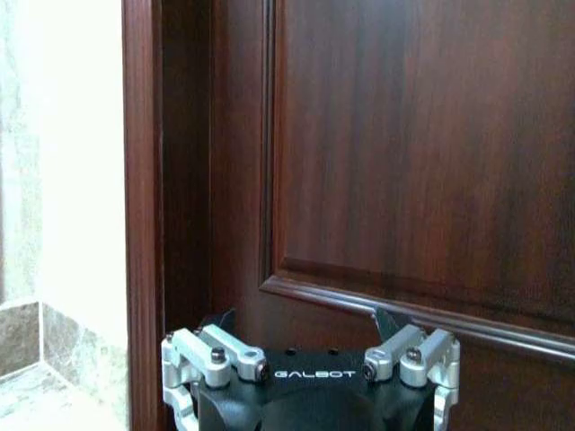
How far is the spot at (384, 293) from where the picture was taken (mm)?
388

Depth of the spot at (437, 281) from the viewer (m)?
0.353

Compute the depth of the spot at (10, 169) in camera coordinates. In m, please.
0.647

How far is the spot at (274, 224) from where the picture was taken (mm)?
475

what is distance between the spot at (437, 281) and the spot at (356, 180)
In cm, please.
14.0

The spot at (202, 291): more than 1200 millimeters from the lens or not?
no

